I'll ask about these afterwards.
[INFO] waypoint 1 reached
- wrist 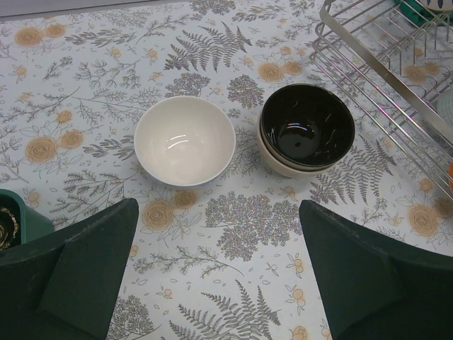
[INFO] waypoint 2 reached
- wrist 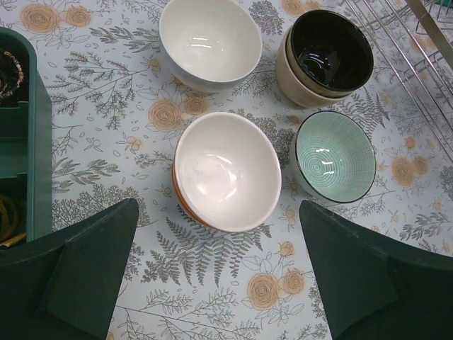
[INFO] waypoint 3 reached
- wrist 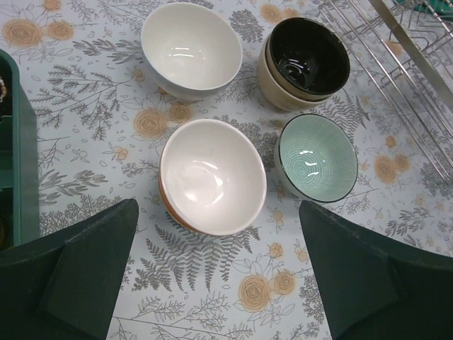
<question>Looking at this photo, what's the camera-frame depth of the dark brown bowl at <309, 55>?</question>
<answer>About 382mm.</answer>
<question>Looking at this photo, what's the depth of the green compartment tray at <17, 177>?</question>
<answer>About 208mm.</answer>
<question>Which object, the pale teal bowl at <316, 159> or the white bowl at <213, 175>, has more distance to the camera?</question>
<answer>The pale teal bowl.</answer>
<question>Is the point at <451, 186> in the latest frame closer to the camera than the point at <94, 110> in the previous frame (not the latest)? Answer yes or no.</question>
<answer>No.</answer>
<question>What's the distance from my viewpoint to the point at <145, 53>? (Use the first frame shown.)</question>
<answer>About 441mm.</answer>
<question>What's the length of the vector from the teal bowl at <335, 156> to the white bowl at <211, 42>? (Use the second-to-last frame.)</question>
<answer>About 216mm.</answer>
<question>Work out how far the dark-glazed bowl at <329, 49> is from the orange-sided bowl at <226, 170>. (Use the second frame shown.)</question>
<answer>About 220mm.</answer>
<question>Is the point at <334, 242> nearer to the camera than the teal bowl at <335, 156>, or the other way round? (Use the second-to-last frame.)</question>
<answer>The point at <334, 242>.</answer>
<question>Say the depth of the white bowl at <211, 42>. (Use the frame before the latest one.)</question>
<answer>About 349mm.</answer>
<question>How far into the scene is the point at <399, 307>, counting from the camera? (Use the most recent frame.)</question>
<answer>About 67mm.</answer>
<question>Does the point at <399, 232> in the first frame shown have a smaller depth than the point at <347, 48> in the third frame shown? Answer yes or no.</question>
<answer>Yes.</answer>
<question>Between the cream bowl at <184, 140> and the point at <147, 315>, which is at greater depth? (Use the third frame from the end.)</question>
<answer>The cream bowl at <184, 140>.</answer>
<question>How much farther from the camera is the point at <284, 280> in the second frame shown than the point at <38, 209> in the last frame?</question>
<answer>51mm.</answer>
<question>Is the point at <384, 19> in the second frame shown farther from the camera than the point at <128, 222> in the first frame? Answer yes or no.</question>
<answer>Yes.</answer>
